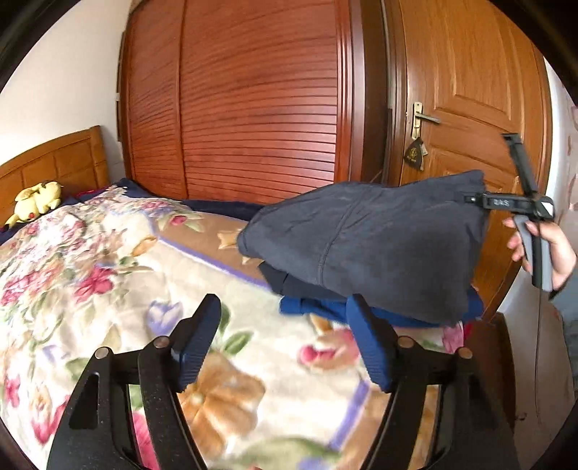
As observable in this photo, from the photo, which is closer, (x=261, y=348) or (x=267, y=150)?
(x=261, y=348)

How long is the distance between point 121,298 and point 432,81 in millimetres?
1290

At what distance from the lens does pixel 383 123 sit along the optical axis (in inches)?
27.16

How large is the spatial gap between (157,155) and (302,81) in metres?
0.81

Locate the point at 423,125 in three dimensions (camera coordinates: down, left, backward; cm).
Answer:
(-50.1, -60.5, -72.1)

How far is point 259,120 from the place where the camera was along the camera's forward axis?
22.23 inches

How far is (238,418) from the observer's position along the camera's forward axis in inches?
8.13

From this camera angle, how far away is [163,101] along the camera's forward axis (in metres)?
0.74

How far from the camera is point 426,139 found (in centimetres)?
74.2

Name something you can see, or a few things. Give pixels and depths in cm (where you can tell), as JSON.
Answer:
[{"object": "wooden door", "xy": [470, 90]}, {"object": "bed", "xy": [90, 260]}, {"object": "slatted wardrobe", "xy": [260, 101], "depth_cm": 53.2}, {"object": "dark navy garment", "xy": [365, 242]}, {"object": "yellow plush toy", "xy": [34, 201]}, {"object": "wooden headboard", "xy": [54, 159]}]

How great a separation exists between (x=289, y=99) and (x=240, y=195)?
353mm

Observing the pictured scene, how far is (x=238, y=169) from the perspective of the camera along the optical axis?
2.240ft

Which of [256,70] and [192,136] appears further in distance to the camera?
[192,136]

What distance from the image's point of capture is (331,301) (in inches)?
12.67

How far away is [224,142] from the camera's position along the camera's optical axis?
666mm

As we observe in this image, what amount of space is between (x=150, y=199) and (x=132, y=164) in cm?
69.8

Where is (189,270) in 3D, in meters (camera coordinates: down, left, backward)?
(0.059, 0.199, -0.445)
